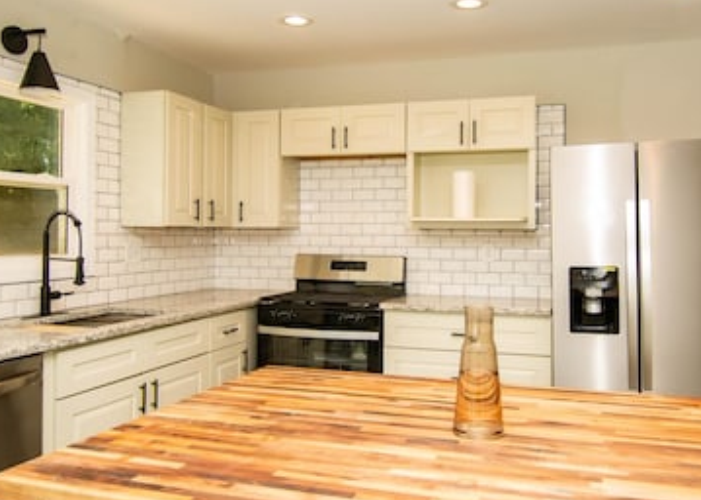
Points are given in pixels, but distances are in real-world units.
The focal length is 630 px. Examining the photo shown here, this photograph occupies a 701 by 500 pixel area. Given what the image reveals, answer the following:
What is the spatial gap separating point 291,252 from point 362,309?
3.42 ft

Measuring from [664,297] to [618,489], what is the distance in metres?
2.19

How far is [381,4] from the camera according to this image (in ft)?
10.3

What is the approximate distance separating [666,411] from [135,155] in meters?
3.16

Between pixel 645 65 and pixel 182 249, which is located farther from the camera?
pixel 182 249

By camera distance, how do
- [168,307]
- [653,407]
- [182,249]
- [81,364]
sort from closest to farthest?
1. [653,407]
2. [81,364]
3. [168,307]
4. [182,249]

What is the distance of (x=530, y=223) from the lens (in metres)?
3.64

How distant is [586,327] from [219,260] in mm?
2702

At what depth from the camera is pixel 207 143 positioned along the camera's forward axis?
4.09 m

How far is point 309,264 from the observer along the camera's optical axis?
4.40m

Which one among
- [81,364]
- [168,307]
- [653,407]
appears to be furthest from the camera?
[168,307]

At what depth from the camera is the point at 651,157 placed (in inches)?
115

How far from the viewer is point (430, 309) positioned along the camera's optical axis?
139 inches

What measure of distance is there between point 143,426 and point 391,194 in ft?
10.0

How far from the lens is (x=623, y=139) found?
3.66 m

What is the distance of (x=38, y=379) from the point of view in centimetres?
246

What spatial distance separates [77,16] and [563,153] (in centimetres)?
263

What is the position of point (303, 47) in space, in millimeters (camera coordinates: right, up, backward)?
(-277, 1258, -3937)

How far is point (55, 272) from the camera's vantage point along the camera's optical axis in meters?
3.37

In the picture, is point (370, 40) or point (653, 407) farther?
point (370, 40)

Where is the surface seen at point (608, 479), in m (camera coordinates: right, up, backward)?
(0.44, -0.39, -1.05)

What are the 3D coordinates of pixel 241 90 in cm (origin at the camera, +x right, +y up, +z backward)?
(-78, 116, -465)

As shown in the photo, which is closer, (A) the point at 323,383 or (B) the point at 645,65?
(A) the point at 323,383
